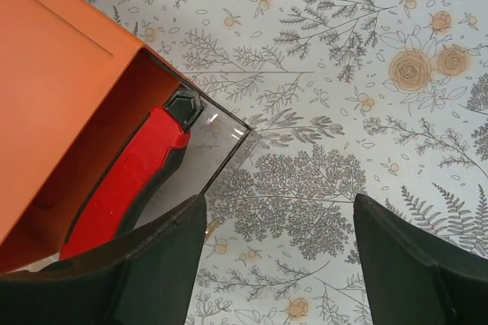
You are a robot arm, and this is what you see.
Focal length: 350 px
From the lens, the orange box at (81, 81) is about 0.186 m away.
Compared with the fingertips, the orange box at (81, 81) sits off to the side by 0.108 m left.
